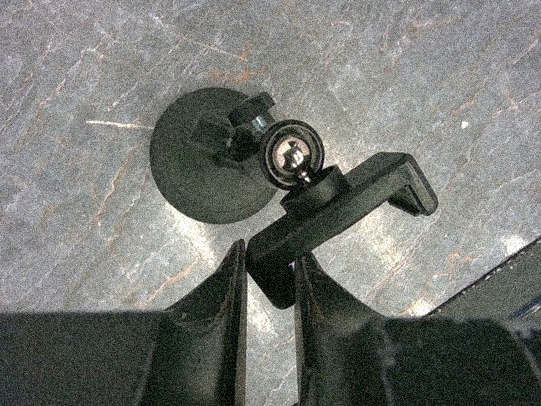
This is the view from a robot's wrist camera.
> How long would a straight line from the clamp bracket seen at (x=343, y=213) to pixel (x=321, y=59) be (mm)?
Just about 226 mm.
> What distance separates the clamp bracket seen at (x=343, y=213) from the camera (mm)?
119 mm, roughly.
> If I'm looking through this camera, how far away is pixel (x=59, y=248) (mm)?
About 299 mm.
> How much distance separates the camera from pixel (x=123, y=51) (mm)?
Maybe 282 mm.
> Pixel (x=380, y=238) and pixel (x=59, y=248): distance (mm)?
About 293 mm, straight-line.
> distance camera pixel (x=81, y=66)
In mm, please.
It's 280 mm away.
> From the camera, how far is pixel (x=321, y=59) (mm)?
About 302 mm from the camera.
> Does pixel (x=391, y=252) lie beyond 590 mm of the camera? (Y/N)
N
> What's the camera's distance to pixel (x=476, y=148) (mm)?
Its depth is about 331 mm.
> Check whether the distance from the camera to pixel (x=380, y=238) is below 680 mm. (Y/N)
Y
